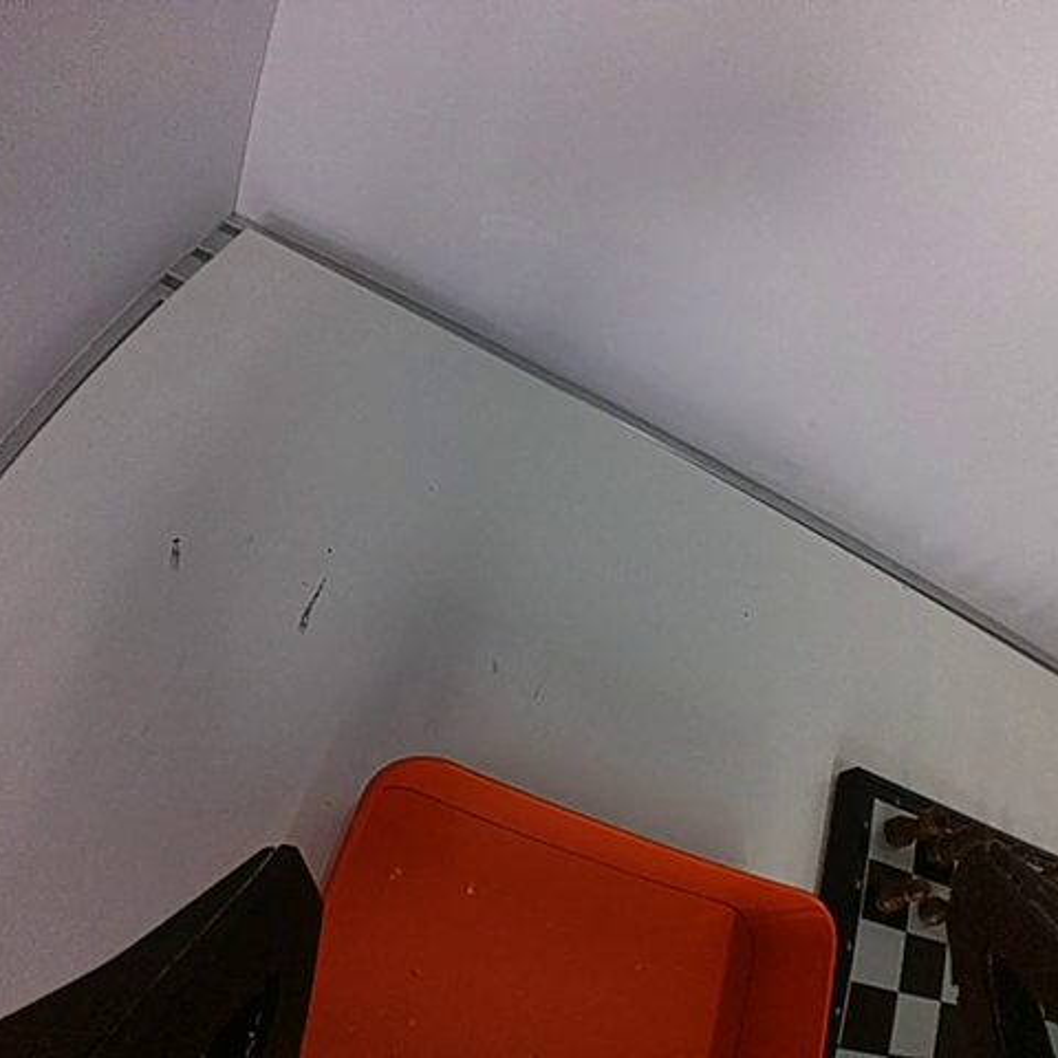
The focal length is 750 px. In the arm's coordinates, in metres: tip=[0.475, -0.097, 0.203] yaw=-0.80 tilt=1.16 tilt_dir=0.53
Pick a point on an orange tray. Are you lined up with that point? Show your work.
Orange tray: at (499, 924)
Where the gripper would land if it went straight down: (366, 951)
Gap right in the image: about 0.050 m
Gap up in the image: about 0.017 m
Image right, in the arm's axes = (cos(yaw), sin(yaw)) = (cos(-0.80), sin(-0.80)) = (0.697, -0.717)
Image up, in the arm's axes = (-sin(yaw), cos(yaw)) = (0.717, 0.697)
Move = gap right * image right + gap up * image up = 0.050 * (0.697, -0.717) + 0.017 * (0.717, 0.697) = (0.047, -0.024) m
Target = tip + move = (0.475, -0.097) + (0.047, -0.024) = (0.522, -0.121) m
Distance to move = sqrt(0.047^2 + (-0.024)^2) = 0.053 m
Lined up (within 0.02 m)? 0.053 >= 0.02, so no
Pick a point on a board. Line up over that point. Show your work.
Board: at (895, 990)
Where the gripper would land if it went straight down: (366, 951)
Gap right in the image: about 0.241 m
Gap up in the image: about -0.015 m
Image right, in the arm's axes = (cos(yaw), sin(yaw)) = (cos(-0.80), sin(-0.80)) = (0.697, -0.717)
Image up, in the arm's axes = (-sin(yaw), cos(yaw)) = (0.717, 0.697)
Move = gap right * image right + gap up * image up = 0.241 * (0.697, -0.717) + (-0.015) * (0.717, 0.697) = (0.157, -0.183) m
Target = tip + move = (0.475, -0.097) + (0.157, -0.183) = (0.632, -0.280) m
Distance to move = sqrt(0.157^2 + (-0.183)^2) = 0.241 m
Lined up before the move (within 0.02 m)? 0.241 >= 0.02, so no
